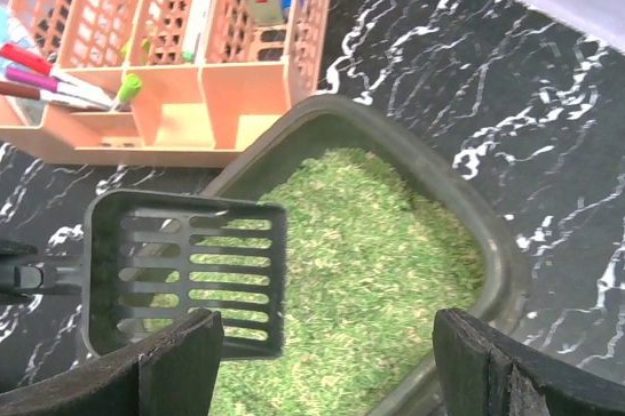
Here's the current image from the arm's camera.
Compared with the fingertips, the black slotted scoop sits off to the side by 10 cm to the left.
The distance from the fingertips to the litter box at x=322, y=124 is 26 cm.
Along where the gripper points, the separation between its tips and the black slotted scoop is 10 cm.
